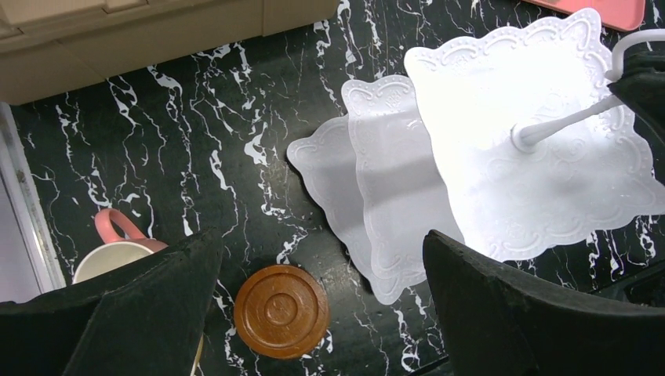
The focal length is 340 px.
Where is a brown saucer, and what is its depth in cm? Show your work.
Pixel: (280, 311)
Endpoints: (248, 279), (314, 345)
Size in the image = sqrt((314 - 248)^2 + (345 - 279)^2) = 93 px
True size: about 11.8 cm
Depth = focal length * true size / size in the image = 340 * 11.8 / 93 = 43.1 cm
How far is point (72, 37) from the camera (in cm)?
29.4
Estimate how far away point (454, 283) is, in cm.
11.2
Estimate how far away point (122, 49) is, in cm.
34.9
